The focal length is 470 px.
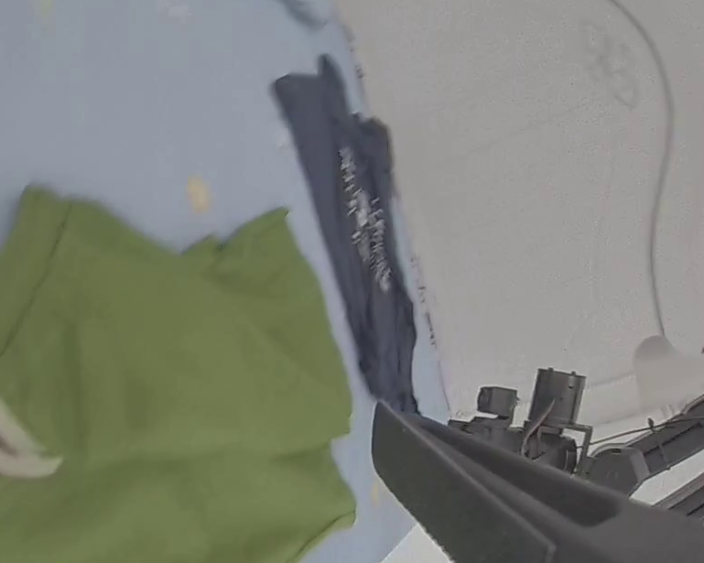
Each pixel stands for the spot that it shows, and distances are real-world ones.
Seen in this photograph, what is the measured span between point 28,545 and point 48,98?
0.954ft

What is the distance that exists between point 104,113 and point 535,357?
0.936m

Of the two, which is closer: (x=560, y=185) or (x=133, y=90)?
(x=133, y=90)

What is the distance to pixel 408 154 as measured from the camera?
1.160 meters

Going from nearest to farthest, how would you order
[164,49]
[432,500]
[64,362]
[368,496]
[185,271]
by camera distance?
1. [432,500]
2. [64,362]
3. [185,271]
4. [164,49]
5. [368,496]

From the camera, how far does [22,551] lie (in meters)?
0.187

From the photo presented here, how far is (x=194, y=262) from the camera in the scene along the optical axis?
14.29 inches

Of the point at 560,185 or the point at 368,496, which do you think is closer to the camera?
the point at 368,496

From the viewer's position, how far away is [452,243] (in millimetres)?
1097

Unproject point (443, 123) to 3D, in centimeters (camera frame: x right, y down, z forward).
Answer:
(22.9, -36.0, 112.9)

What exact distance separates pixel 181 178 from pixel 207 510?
27.7 cm

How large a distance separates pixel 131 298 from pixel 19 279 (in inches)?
3.10

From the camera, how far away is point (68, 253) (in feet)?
0.693

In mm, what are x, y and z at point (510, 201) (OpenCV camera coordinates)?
(344, -159, 1056)

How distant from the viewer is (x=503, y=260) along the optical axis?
1.052m

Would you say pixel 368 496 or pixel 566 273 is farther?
pixel 566 273

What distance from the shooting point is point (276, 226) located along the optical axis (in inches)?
21.15

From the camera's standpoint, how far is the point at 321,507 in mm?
474

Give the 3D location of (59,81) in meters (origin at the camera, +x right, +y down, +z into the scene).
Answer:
(-0.209, -0.148, 0.283)

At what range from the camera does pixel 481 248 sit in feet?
3.517

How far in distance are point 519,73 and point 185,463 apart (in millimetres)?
1073

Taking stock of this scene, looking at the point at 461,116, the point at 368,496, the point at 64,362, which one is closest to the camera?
the point at 64,362

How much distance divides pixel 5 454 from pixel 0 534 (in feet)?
0.173
